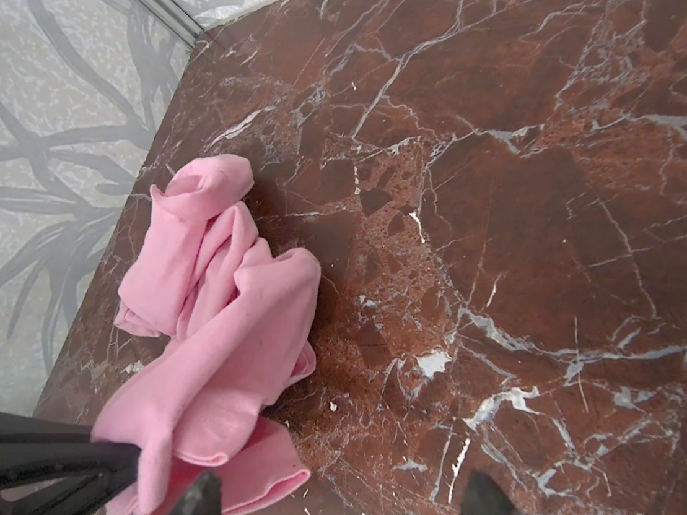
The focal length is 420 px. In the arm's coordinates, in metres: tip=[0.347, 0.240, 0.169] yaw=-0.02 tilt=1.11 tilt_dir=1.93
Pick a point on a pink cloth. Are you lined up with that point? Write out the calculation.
Pink cloth: pixel (209, 289)
Spot straight below the gripper: (526, 496)
Offset right in the image ≈ -0.196 m
Offset up in the image ≈ 0.138 m
Image right, in the arm's axes = (cos(yaw), sin(yaw)) = (cos(-0.02), sin(-0.02)) = (1.000, -0.020)
Image up, in the arm's axes = (-sin(yaw), cos(yaw)) = (0.020, 1.000)
Move = offset right * image right + offset up * image up = -0.196 * (1.000, -0.020) + 0.138 * (0.020, 1.000) = (-0.193, 0.142) m
New position = tip + move = (0.347, 0.240) + (-0.193, 0.142) = (0.154, 0.382) m
Length of the move = sqrt((-0.193)^2 + 0.142^2) = 0.240 m
Lined up (within 0.02 m)? 0.240 >= 0.02, so no
